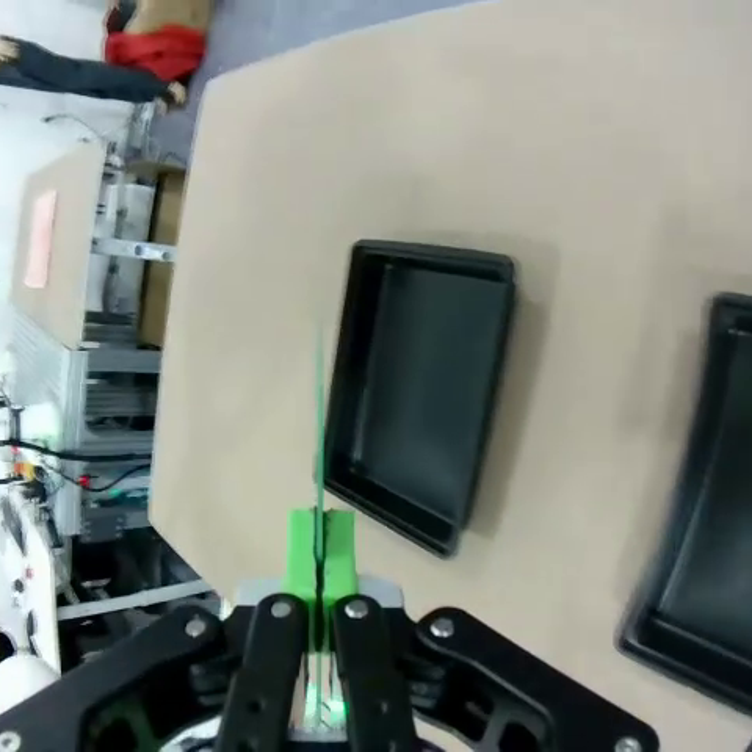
What is the true length of the tray at <425, 325>, not its size in pixels? Roughly is fine. -> The span of the tray at <425, 325> along its longest direction is 190 mm.
